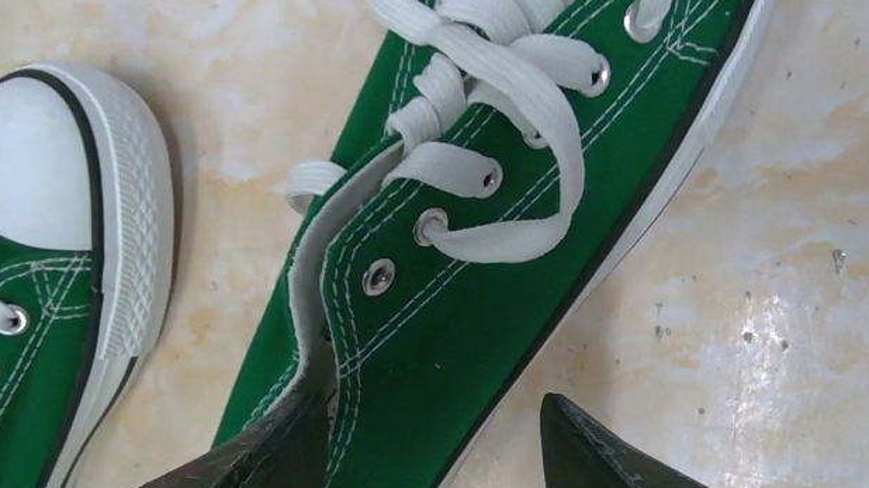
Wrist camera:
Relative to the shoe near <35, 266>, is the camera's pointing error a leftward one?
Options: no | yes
no
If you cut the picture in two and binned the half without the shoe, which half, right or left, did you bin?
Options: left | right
right
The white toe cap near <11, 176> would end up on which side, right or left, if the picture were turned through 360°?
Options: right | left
left
